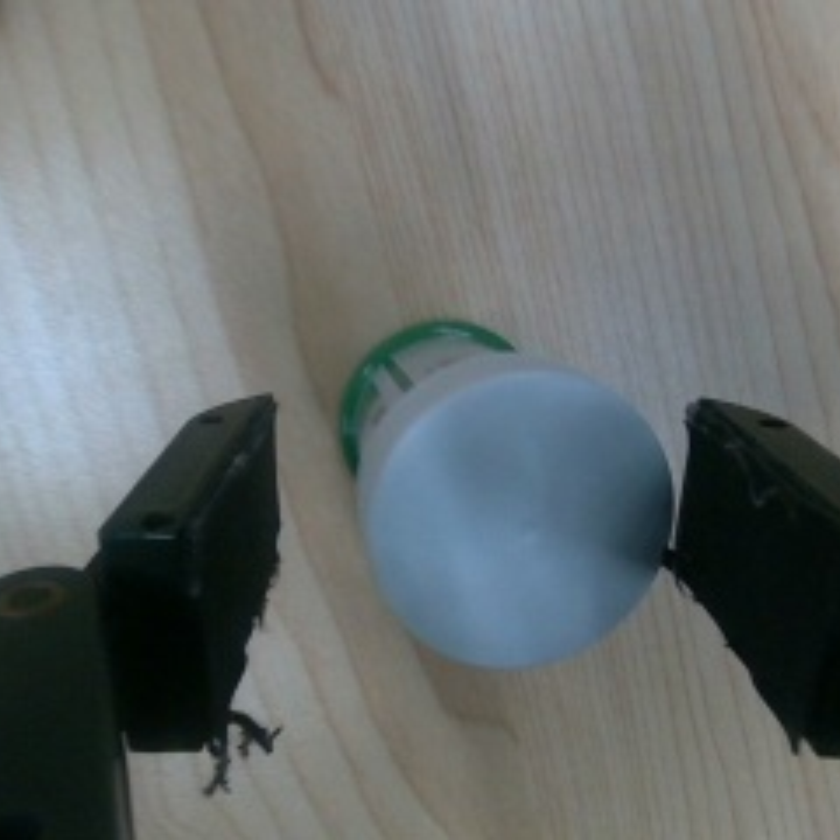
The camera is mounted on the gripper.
- measured depth of the small bottle near (x=505, y=460) (cm): 9.4
- the small bottle near (x=505, y=460) width across (cm): 3.9
